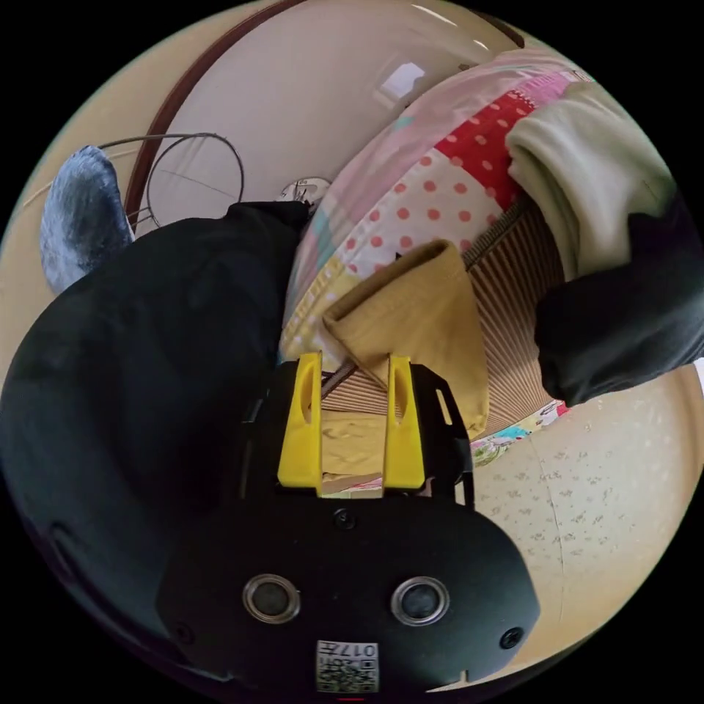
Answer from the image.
Query: Quick one: depth of point [486, 254] in cm? Just the number.
Result: 14.4
Query: Distance of point [512, 250] from the lens in cm? Just the number.
Result: 13.7
Query: Distance to point [515, 464] exceeds distance to the patchwork quilt seen at [410, 191] by how much in cm? Just the number.
Result: 100.7
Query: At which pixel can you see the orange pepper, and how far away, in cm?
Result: Not in view
